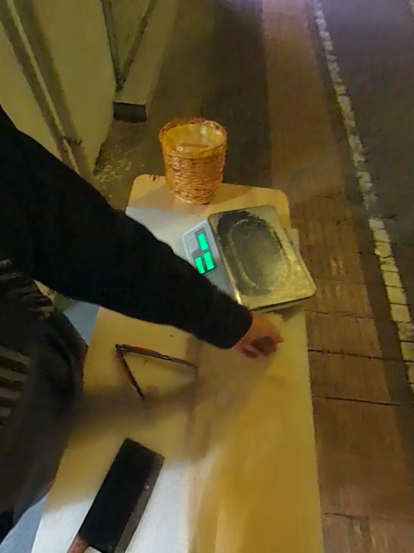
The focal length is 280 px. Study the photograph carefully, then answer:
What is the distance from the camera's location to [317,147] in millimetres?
1108

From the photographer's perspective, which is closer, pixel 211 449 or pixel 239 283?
pixel 211 449

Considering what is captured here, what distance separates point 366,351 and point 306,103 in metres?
1.424

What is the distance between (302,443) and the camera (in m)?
0.717

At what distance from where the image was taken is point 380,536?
1.258m

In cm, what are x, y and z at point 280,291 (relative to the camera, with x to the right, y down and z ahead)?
(19.8, 4.1, 76.0)

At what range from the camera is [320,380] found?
1.592m

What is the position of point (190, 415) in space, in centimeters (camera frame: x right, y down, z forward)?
(-4.1, 34.4, 68.3)

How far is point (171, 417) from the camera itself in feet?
2.240

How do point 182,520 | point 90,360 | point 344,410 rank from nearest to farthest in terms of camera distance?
point 182,520, point 90,360, point 344,410

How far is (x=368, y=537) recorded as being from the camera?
1269mm

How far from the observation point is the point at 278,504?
25.21 inches

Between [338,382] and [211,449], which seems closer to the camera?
[211,449]

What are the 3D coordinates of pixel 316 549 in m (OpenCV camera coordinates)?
(0.251, 0.621, 0.629)

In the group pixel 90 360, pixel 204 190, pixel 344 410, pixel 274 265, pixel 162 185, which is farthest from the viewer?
pixel 344 410

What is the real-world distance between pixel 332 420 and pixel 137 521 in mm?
1340

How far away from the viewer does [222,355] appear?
718mm

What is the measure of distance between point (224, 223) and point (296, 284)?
0.896 feet

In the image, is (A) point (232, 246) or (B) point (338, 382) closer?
(A) point (232, 246)

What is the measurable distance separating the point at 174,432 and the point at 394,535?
136.3 cm

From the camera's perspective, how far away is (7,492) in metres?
0.328

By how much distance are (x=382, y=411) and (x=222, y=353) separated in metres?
1.340

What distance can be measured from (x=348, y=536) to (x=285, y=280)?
1398 mm
